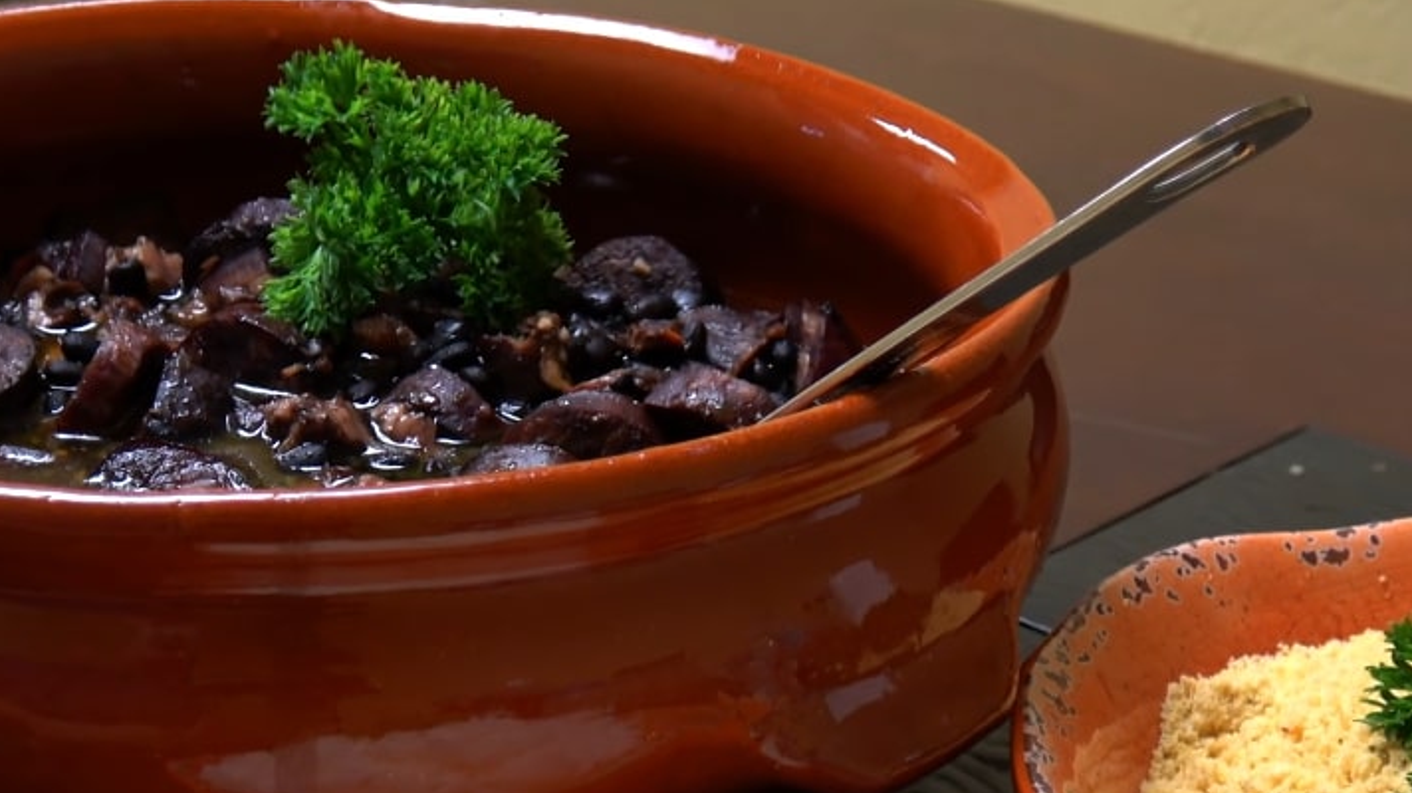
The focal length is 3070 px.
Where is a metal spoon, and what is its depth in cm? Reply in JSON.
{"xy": [1069, 238], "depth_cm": 45.3}
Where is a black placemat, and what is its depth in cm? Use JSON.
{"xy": [978, 786], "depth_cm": 51.4}
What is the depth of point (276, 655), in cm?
41.1
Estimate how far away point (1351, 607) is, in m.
0.555
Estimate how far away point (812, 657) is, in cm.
44.2
